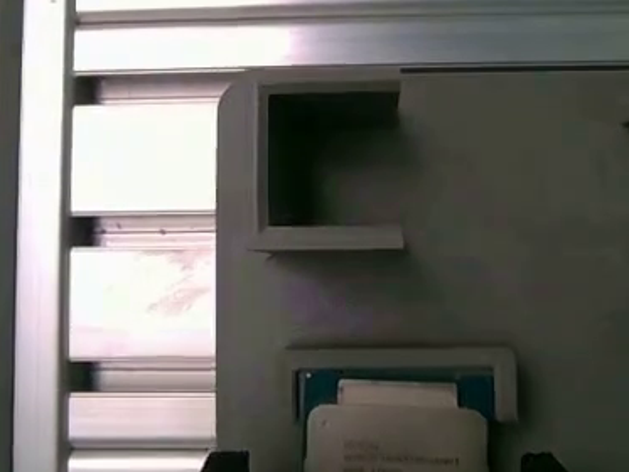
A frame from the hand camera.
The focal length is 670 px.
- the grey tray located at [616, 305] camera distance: 17 centimeters
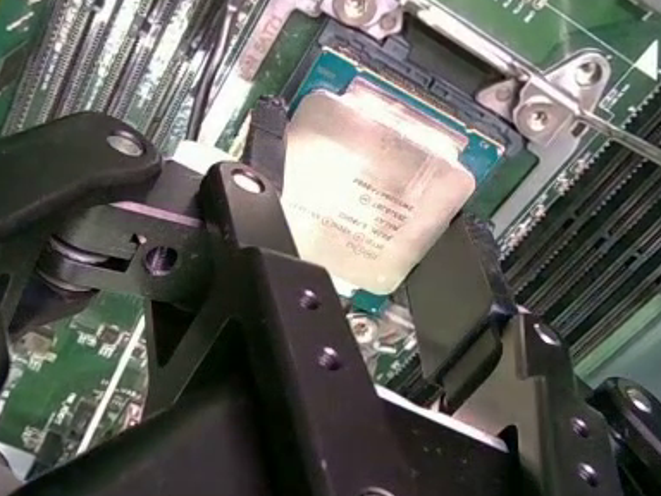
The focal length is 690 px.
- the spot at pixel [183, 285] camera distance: 11 centimeters
